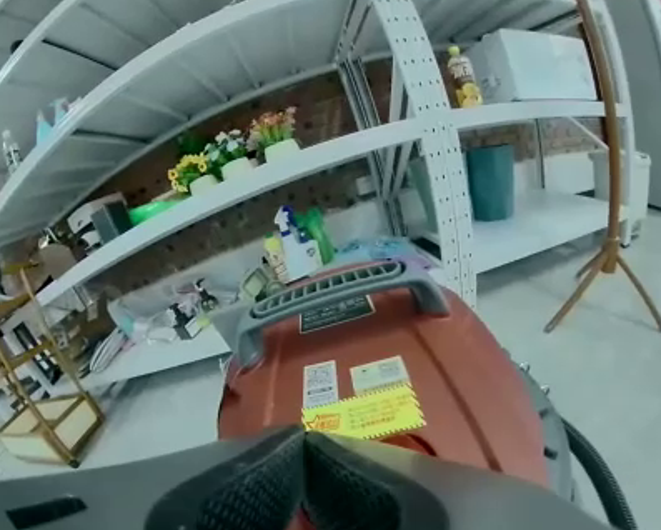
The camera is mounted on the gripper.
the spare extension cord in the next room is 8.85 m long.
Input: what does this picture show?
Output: it shows a gripper's view of a red machine with a grey handle in front of white shelves stocked with flowers and bottles.
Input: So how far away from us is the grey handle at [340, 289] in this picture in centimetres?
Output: 16 centimeters.
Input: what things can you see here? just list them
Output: there's a red machine with a grey handle, white shelves, potted flowers, spray bottles, a drink bottle, a white box, a bluish-green bin, a wooden stand and a black hose.
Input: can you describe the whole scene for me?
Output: a gripper is pointed at a big red machine with a grey handle and a few stickers on it. behind it are white metal shelves holding potted flowers, bottles and other household bits. there's a wooden stand on the right and a wooden rack on the left, all on a pale floor.
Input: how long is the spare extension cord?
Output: it's 8.85 m long.
